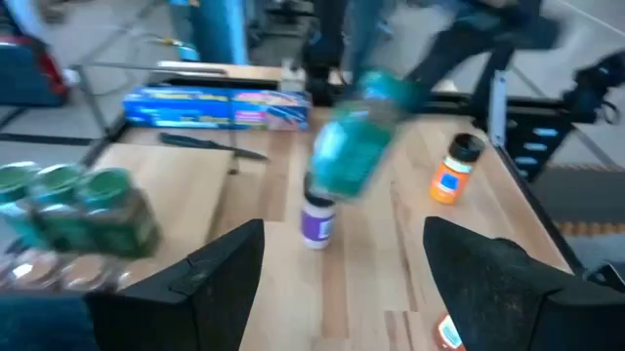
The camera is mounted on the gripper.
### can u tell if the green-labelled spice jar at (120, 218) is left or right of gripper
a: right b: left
b

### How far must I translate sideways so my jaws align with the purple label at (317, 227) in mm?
7 millimetres to the left

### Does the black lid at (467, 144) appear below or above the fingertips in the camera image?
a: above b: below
a

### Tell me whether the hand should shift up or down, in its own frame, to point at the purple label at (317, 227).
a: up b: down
b

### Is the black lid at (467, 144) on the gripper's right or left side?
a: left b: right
b

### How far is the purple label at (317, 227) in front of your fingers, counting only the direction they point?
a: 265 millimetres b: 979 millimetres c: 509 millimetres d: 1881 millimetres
a

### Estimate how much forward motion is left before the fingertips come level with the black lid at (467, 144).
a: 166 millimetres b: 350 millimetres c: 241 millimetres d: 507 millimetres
b

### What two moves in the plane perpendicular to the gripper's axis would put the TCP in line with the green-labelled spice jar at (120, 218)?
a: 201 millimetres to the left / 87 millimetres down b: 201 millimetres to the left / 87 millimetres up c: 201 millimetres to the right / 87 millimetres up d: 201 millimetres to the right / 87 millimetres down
a

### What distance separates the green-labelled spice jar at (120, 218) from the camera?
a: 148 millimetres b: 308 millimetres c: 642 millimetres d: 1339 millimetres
b

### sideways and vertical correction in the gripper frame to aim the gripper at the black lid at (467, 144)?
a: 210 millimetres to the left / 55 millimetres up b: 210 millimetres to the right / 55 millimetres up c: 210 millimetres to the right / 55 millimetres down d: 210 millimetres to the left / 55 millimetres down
c

